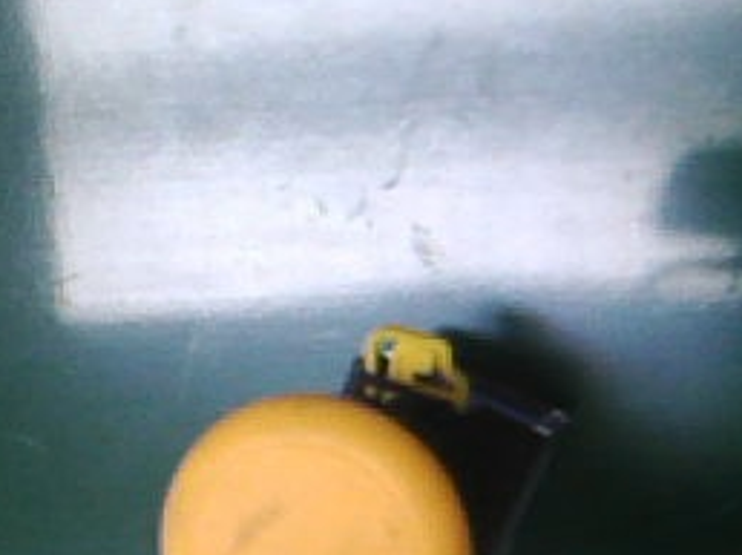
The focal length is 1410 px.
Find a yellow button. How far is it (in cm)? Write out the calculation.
Location: (314, 536)
Edges: (162, 552), (470, 552)
Size in the image = 470 - 162 = 308 px
Physical size ≈ 3.5 cm
Distance from the camera = focal length · physical size / size in the image = 1410 · 3.5 / 308 = 16.0 cm
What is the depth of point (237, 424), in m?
0.153
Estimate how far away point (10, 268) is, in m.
0.244
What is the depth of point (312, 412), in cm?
15.0
